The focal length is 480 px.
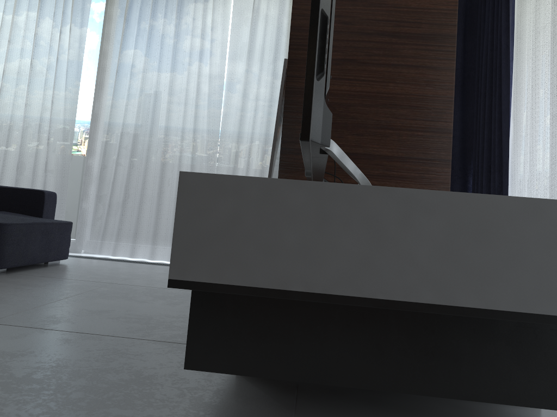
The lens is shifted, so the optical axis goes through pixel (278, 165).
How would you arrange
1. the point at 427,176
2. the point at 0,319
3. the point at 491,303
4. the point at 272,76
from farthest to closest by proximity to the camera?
the point at 272,76 → the point at 427,176 → the point at 0,319 → the point at 491,303

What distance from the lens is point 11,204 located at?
11.4 feet

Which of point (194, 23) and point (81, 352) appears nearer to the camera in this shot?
point (81, 352)

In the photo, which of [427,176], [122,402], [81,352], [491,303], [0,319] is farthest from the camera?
[427,176]

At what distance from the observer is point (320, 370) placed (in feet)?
3.14

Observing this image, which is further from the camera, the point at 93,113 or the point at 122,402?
the point at 93,113

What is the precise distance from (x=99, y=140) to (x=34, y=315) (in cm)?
254

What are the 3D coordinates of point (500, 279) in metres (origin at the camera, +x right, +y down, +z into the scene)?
(0.36, 0.19, 0.78)

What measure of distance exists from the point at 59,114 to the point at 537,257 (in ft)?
13.8

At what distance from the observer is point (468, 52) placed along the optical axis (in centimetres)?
398

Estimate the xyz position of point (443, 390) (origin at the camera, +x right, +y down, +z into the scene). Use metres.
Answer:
(0.32, 0.44, 0.94)

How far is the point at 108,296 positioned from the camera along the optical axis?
230 cm

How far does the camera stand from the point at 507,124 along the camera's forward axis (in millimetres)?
3219

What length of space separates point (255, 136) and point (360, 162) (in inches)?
74.1

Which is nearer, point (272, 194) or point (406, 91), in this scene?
point (272, 194)

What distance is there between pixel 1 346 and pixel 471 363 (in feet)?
4.18

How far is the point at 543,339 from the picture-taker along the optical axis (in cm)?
93

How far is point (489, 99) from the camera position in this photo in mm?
3504

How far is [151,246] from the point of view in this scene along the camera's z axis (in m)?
3.95

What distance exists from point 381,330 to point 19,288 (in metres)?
2.01

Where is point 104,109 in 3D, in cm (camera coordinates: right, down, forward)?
(-151, -48, 416)

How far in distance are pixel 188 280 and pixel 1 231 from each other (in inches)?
89.3

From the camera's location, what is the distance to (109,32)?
4219 mm
